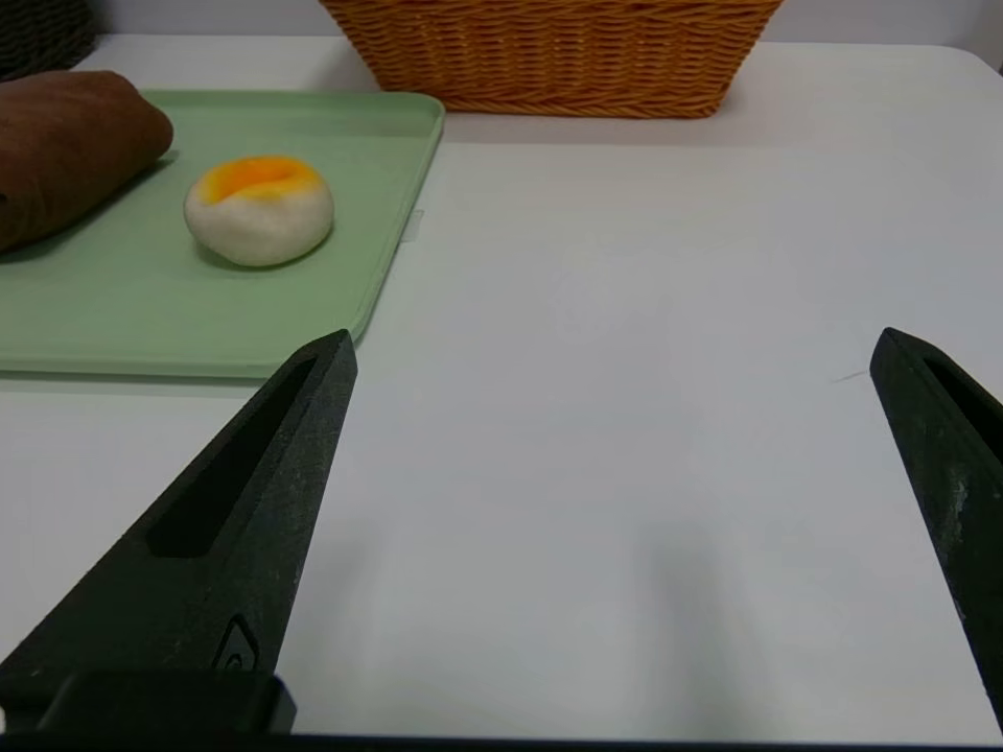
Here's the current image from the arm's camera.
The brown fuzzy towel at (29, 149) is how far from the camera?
300 millimetres
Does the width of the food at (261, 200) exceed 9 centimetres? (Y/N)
N
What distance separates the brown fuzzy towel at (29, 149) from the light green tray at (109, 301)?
78 millimetres
